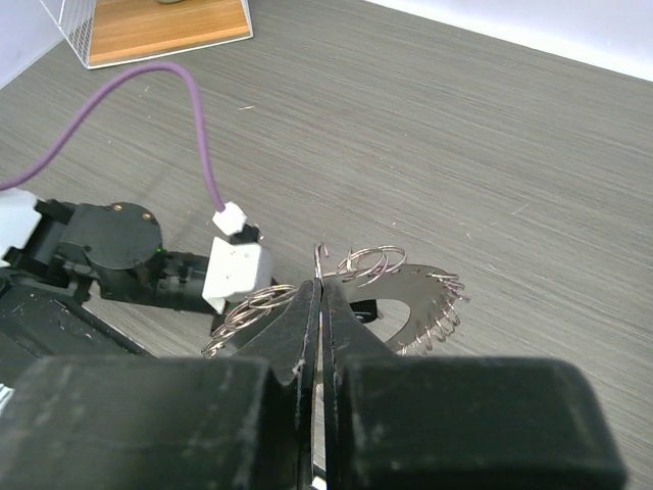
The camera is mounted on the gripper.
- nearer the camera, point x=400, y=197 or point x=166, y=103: point x=400, y=197
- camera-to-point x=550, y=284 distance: 18.6 inches
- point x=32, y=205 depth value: 12.7 inches
